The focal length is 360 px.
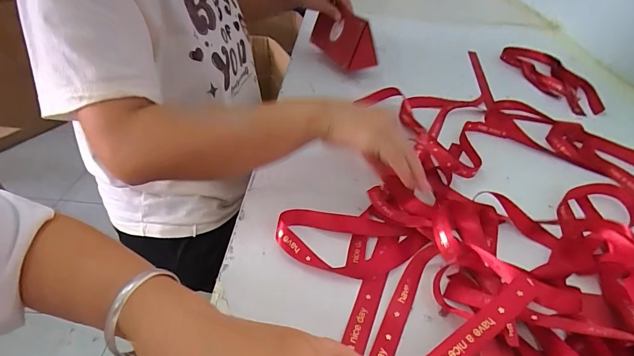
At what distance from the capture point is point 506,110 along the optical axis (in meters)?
0.595

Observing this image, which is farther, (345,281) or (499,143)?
(499,143)

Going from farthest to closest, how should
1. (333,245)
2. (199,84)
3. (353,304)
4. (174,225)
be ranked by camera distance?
(174,225), (199,84), (333,245), (353,304)

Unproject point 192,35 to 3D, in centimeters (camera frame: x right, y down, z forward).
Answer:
(-16.0, -18.4, 47.9)

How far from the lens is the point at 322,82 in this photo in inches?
27.75

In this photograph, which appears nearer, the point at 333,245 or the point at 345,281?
the point at 345,281

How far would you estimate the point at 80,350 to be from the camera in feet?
3.222

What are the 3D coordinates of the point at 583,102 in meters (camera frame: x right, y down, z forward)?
(0.477, -0.135, 0.639)

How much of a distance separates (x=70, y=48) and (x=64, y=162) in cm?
143.4

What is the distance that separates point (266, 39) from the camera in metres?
1.442

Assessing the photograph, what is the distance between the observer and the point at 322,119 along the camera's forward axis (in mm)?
359

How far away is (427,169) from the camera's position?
0.460 metres

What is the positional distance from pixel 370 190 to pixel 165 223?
0.348m

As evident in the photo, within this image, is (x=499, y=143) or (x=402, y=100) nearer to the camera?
(x=499, y=143)

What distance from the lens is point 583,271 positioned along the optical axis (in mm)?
354

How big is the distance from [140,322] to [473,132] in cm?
50.4

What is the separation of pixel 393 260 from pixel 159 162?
25.4cm

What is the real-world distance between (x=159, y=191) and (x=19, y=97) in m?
1.186

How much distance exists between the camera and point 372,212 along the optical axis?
1.331ft

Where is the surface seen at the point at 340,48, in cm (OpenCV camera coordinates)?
(4.8, -25.4, 72.1)

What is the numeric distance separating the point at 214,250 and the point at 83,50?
1.081ft

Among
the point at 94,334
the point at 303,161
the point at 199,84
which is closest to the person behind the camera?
the point at 303,161

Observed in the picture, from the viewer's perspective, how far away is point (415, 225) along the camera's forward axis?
1.276 ft
